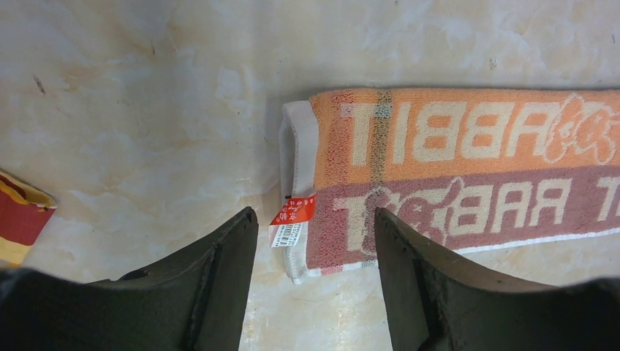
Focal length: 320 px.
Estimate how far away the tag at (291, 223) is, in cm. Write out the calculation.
Real size ≈ 4.2 cm
Opposite edges: (273, 247), (314, 194)
Size in the image = √((314 − 273)² + (247 − 194)²) = 67 px
Depth = focal length × real size / size in the image = 320 × 4.2 / 67 = 20.1 cm
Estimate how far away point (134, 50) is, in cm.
16.0
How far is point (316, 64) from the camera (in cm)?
18.5
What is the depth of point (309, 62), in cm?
18.4
